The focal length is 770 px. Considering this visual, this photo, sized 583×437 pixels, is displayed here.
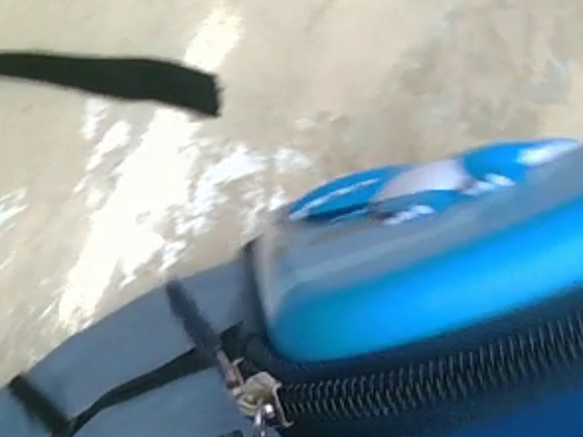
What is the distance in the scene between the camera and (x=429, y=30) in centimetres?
50.4

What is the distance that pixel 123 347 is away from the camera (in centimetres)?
35.7

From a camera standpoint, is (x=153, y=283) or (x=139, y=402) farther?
(x=153, y=283)

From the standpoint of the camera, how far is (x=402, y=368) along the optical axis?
128 millimetres

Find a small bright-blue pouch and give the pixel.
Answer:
(506, 313)

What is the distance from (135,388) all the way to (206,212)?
16.1 centimetres

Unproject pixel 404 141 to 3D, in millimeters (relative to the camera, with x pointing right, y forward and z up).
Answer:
(70, 486, 46)

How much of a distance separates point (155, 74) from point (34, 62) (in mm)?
67

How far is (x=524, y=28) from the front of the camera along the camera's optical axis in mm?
518

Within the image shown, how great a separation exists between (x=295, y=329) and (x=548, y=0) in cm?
45.1

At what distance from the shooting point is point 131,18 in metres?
0.47

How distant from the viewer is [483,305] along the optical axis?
132mm

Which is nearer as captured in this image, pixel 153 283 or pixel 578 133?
pixel 153 283

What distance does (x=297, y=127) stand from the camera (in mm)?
475

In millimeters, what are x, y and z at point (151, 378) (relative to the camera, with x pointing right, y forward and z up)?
(-58, 312, -66)

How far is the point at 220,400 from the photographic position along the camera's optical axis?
0.920ft

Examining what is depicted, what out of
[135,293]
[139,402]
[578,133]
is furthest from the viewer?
[578,133]

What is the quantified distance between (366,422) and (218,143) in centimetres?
34.9
